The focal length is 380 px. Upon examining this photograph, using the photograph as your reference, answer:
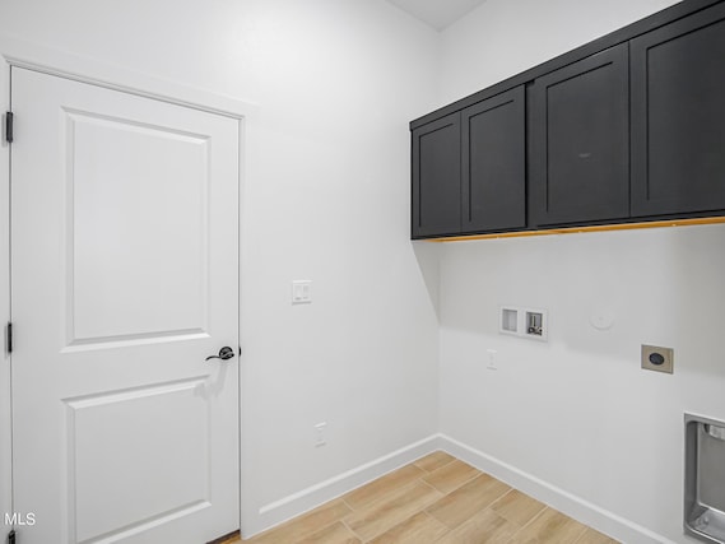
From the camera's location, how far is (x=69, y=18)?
1439 mm

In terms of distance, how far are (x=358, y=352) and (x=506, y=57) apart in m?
2.05

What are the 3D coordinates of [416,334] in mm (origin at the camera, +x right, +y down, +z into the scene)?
(372, 436, 2638)

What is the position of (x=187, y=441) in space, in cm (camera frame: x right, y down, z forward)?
(-82, 79, 174)

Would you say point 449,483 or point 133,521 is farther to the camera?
point 449,483

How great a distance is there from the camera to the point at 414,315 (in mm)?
2628

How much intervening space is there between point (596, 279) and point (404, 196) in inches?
48.3

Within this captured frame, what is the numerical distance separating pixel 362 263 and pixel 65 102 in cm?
159

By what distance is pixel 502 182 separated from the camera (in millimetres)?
1993

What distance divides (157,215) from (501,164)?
67.1 inches

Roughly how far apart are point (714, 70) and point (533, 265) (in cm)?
113

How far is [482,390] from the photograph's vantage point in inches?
99.0

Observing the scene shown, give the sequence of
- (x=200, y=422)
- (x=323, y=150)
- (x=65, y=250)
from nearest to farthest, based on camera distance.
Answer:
(x=65, y=250) → (x=200, y=422) → (x=323, y=150)

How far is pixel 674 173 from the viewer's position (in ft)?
4.74

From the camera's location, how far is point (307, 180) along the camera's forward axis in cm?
209

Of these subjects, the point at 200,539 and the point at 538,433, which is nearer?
the point at 200,539

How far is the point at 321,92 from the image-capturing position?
214 centimetres

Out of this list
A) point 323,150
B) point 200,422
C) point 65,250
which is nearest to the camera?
point 65,250

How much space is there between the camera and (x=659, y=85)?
1477 mm

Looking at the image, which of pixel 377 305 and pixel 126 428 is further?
pixel 377 305

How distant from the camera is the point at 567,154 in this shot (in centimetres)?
174

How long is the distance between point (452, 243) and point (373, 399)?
1197 millimetres

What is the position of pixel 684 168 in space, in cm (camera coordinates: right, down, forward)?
(119, -38, 142)
